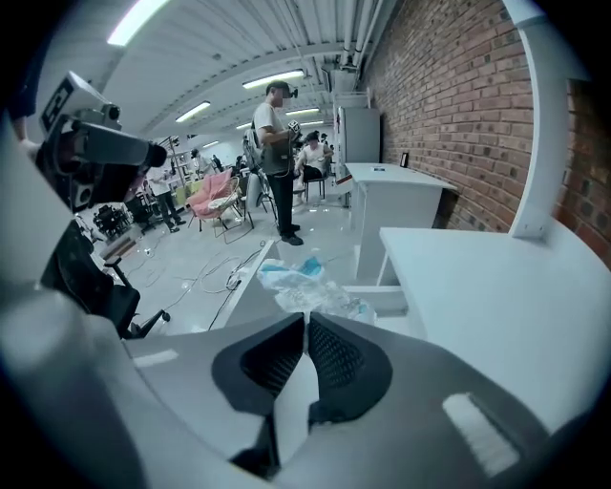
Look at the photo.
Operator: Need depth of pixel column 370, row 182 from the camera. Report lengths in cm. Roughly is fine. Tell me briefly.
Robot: About 68 cm from the camera.
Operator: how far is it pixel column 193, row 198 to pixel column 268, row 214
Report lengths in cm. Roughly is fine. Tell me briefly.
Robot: It comes to 127 cm.
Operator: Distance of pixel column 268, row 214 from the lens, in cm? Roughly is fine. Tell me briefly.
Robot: 238 cm, roughly.
